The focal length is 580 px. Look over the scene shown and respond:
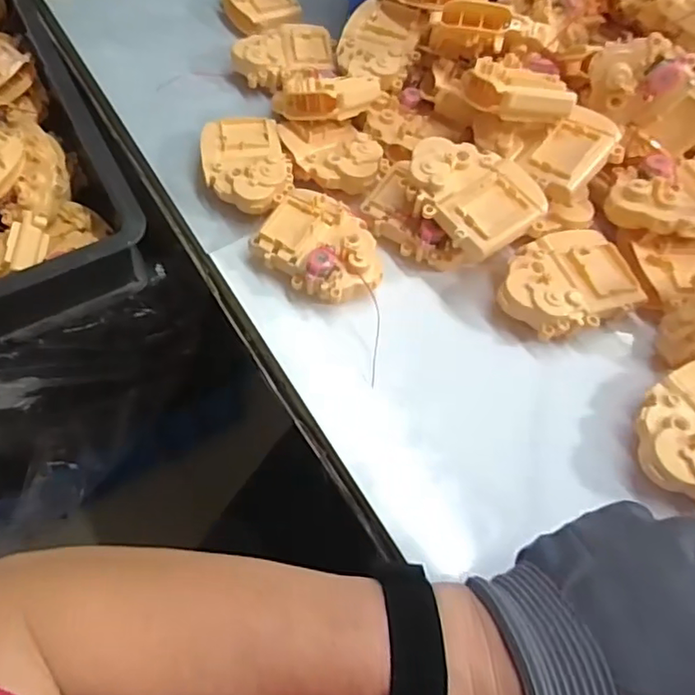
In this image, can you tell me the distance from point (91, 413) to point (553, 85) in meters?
0.614

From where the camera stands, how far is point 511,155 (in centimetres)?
45.2

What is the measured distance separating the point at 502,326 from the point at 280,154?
0.717 feet

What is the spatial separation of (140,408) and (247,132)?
1.357 feet

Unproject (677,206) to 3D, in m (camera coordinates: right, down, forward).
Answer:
(0.230, -0.105, 0.447)

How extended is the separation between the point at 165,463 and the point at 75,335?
0.564 metres

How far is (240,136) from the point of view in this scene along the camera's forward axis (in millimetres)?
466

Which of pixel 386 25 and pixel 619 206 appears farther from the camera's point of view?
pixel 386 25

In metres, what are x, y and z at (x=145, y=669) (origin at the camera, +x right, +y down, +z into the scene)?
(-0.082, 0.125, 0.238)

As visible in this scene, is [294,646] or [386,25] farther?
[386,25]

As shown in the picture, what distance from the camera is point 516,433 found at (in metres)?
0.423

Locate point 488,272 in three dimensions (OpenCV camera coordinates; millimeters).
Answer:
(106, -62, 472)

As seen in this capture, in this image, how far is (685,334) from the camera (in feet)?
1.405

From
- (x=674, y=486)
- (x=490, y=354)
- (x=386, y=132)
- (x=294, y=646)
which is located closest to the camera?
(x=294, y=646)

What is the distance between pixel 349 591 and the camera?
27.1cm

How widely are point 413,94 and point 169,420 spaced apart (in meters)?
0.710

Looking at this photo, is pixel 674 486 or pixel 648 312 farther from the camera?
pixel 648 312

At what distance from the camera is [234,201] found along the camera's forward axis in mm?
446

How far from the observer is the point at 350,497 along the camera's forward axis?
1.302 feet

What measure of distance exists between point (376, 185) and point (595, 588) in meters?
0.315

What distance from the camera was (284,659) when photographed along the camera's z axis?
249 mm

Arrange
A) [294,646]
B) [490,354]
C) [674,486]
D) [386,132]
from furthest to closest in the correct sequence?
[386,132] → [490,354] → [674,486] → [294,646]

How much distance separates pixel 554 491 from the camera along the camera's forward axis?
0.409m
